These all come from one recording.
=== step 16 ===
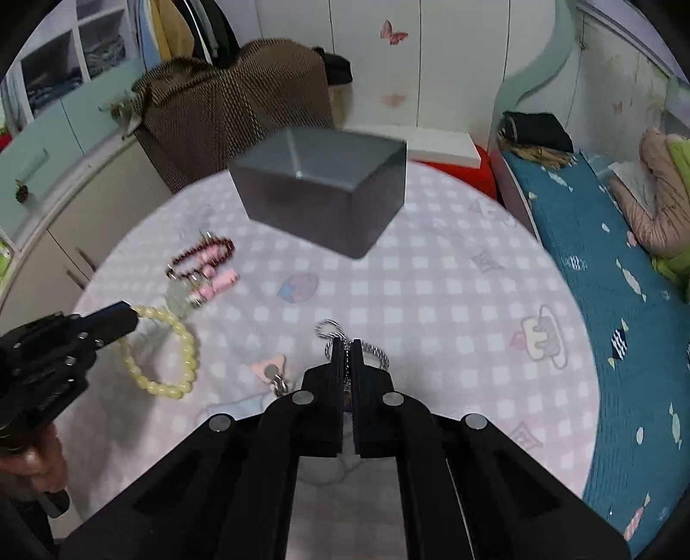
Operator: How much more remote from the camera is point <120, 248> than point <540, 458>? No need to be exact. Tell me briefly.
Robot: 173 mm behind.
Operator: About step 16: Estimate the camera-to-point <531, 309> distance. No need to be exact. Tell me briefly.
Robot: I'd say 168 mm.
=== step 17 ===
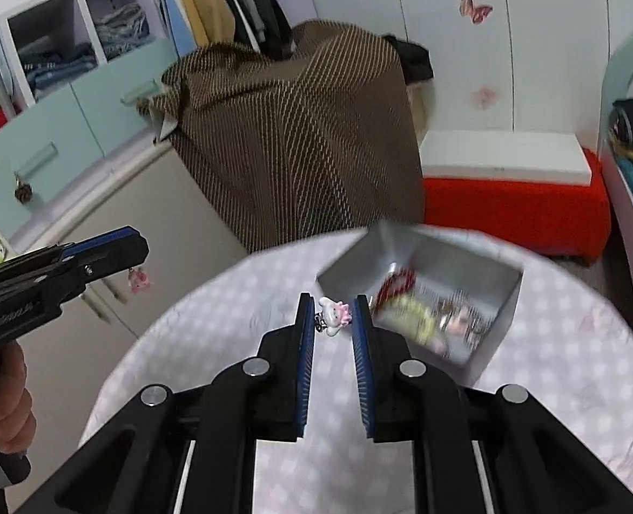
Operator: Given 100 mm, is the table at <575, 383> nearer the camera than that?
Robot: No.
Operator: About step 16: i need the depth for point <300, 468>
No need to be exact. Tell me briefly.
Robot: Estimated at 125 mm.
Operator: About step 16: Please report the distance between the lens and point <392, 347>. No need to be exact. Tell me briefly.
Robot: 167 mm or so.
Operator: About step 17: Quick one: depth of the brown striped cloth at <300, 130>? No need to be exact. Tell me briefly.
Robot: Maybe 628 mm.
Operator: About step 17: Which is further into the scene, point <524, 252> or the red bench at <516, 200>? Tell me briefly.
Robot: The red bench at <516, 200> sits farther back.
